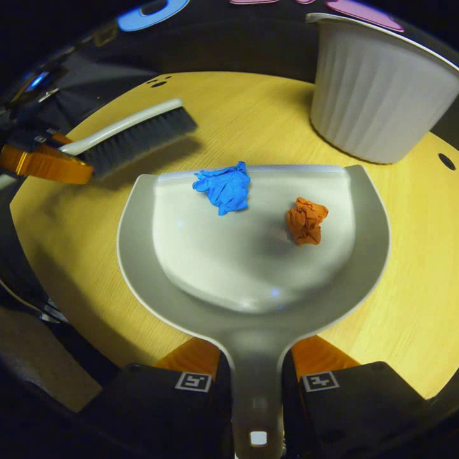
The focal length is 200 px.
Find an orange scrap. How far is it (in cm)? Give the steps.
Position in the image: (303, 217)
Endpoints: (286, 217), (319, 226)
Size in the image = √((319 - 286)² + (226 - 217)²) = 34 px
Actual size ≈ 2.8 cm
Depth = focal length · actual size / size in the image = 200 · 2.8 / 34 = 16.5 cm
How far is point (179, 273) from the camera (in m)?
0.154
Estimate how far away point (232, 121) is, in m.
0.215
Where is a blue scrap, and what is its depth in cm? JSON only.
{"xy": [224, 183], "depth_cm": 15.4}
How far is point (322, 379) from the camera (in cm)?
6.0
